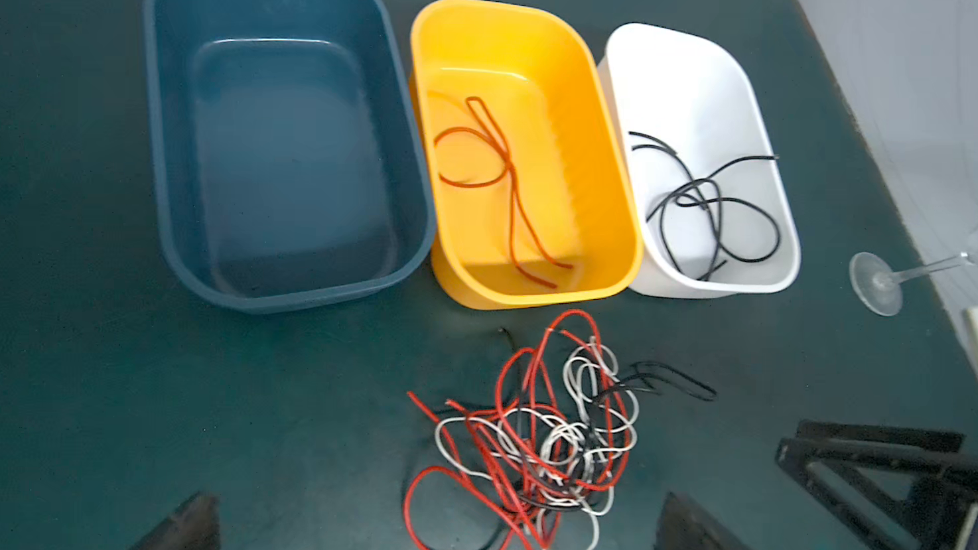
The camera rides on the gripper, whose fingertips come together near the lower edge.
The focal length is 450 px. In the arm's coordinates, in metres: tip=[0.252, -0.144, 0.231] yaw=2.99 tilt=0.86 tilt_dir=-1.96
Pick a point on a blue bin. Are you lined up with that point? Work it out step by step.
Blue bin: at (294, 205)
Spot straight below the gripper: (347, 474)
Offset right in the picture ≈ -0.052 m
Offset up in the picture ≈ 0.178 m
Picture right, in the arm's axes = (cos(yaw), sin(yaw)) = (cos(2.99), sin(2.99)) = (-0.989, 0.151)
Picture up, in the arm's axes = (-sin(yaw), cos(yaw)) = (-0.151, -0.989)
Move = offset right * picture right + offset up * picture up = -0.052 * (-0.989, 0.151) + 0.178 * (-0.151, -0.989) = (0.025, -0.184) m
Goal = tip + move = (0.252, -0.144) + (0.025, -0.184) = (0.277, -0.328) m
Length of the move = sqrt(0.025^2 + (-0.184)^2) = 0.186 m
Lined up (within 0.02 m)? 0.186 >= 0.02, so no
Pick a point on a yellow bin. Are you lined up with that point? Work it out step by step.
Yellow bin: at (525, 158)
Spot straight below the gripper: (347, 474)
Offset right in the picture ≈ 0.144 m
Offset up in the picture ≈ 0.252 m
Picture right, in the arm's axes = (cos(yaw), sin(yaw)) = (cos(2.99), sin(2.99)) = (-0.989, 0.151)
Picture up, in the arm's axes = (-sin(yaw), cos(yaw)) = (-0.151, -0.989)
Move = offset right * picture right + offset up * picture up = 0.144 * (-0.989, 0.151) + 0.252 * (-0.151, -0.989) = (-0.180, -0.227) m
Goal = tip + move = (0.252, -0.144) + (-0.180, -0.227) = (0.072, -0.371) m
Length of the move = sqrt((-0.180)^2 + (-0.227)^2) = 0.290 m
Lined up (within 0.02 m)? 0.290 >= 0.02, so no
